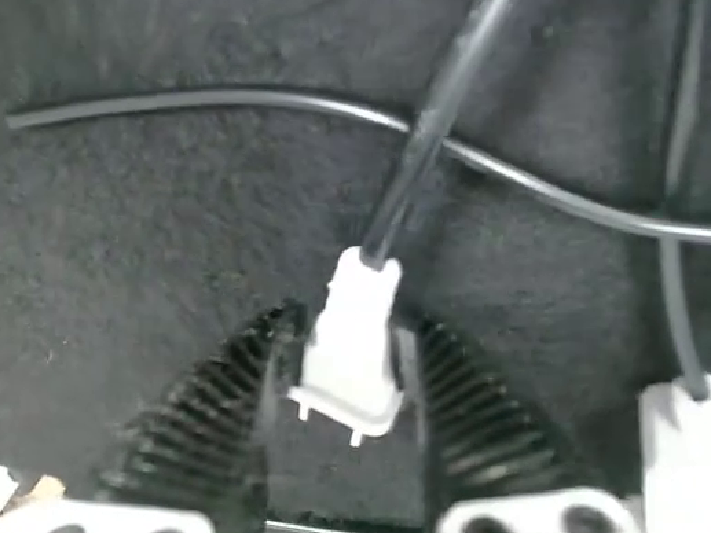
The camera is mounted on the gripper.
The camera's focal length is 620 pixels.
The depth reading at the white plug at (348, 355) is 12.0cm.
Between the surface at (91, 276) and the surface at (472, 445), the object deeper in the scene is the surface at (91, 276).
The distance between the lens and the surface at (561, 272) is 12.4cm.
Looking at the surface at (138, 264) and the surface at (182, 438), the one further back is the surface at (138, 264).
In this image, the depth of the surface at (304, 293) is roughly 13.9cm.
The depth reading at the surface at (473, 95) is 10.6cm.
